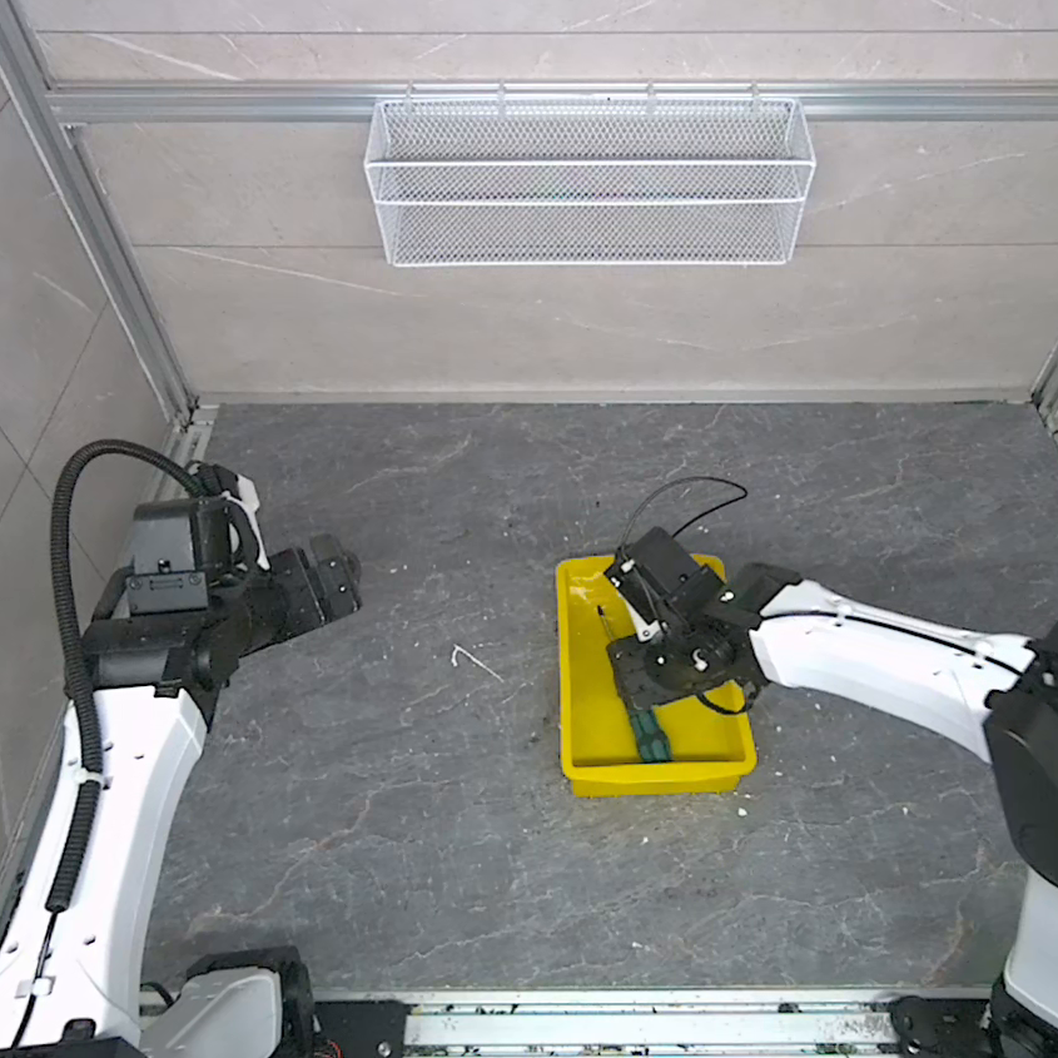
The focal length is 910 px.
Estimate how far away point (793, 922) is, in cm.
81.7
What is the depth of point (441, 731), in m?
0.93
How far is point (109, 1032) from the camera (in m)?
0.40
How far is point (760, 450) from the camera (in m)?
1.18
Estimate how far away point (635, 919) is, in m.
0.82
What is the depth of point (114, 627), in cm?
54.2
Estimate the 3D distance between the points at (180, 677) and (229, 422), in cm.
76.1
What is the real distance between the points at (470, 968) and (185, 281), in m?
0.84
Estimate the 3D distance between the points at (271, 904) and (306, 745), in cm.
15.1
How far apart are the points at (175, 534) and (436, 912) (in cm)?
44.6
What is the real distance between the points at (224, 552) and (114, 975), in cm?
27.2
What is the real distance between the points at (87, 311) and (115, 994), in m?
0.85
